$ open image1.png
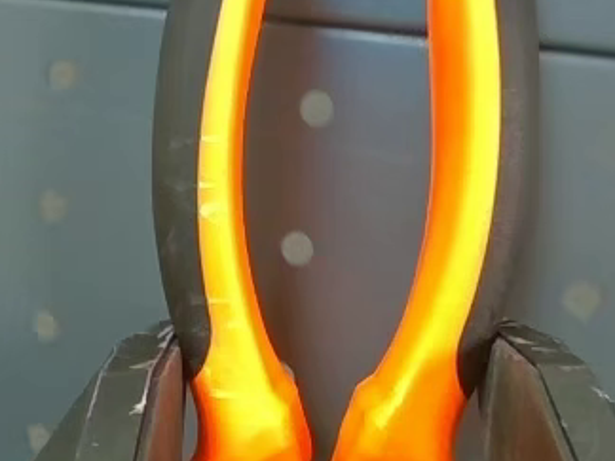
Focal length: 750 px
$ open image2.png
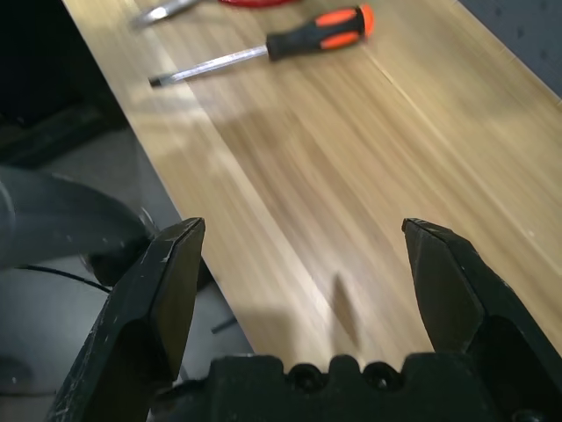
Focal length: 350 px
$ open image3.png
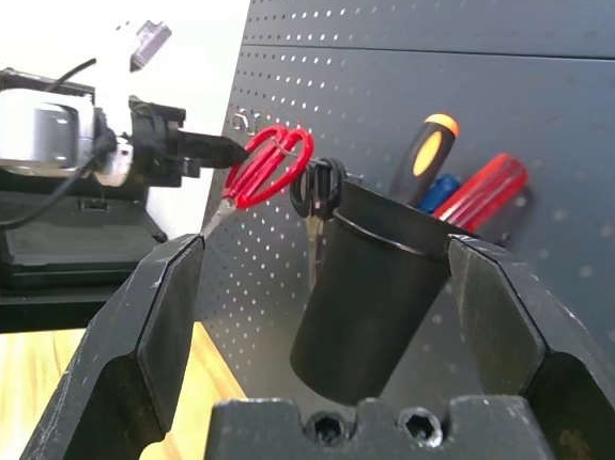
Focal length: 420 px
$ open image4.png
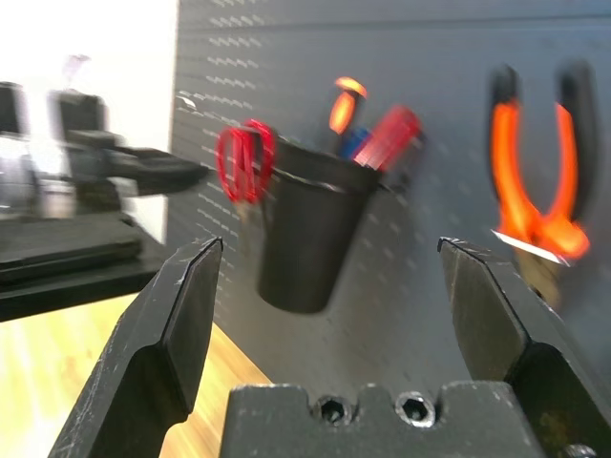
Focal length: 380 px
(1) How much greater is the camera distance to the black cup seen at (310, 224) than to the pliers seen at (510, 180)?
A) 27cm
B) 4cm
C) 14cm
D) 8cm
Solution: B
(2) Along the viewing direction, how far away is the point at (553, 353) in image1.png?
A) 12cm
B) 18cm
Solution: A
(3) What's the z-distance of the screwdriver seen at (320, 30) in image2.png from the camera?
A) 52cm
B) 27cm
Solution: B
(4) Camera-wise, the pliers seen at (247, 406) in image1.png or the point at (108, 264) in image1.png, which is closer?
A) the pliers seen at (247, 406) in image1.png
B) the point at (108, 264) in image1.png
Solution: A
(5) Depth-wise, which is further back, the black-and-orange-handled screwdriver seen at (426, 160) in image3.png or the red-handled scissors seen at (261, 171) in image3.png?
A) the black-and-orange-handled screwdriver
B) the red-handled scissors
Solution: B
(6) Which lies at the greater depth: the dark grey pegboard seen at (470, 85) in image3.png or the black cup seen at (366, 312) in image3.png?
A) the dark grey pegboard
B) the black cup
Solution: A
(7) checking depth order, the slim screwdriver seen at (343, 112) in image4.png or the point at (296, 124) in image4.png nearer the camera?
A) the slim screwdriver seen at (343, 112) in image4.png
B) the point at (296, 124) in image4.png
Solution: A
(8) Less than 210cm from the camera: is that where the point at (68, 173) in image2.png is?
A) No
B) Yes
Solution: B
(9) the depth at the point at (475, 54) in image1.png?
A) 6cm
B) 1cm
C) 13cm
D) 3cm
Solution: C
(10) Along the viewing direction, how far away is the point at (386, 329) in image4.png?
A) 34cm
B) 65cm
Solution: A
